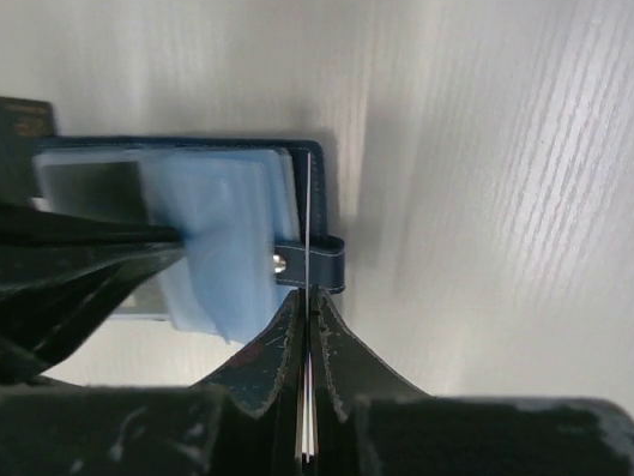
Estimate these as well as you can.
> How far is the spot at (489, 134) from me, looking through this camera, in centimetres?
Depth: 18.4 cm.
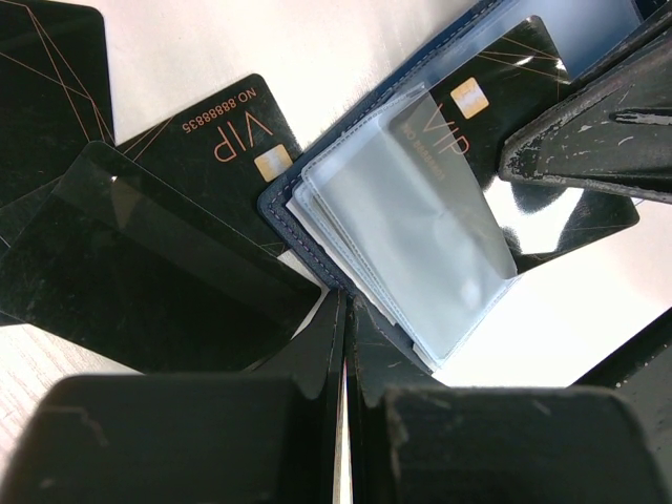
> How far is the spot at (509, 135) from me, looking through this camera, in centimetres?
Depth: 14.6 cm.
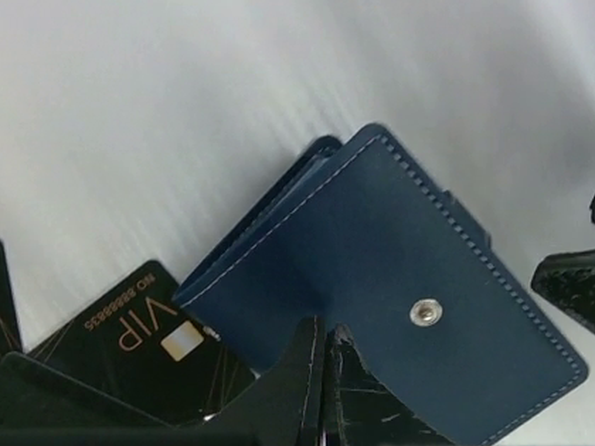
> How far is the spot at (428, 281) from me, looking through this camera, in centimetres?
Depth: 15.4 cm.
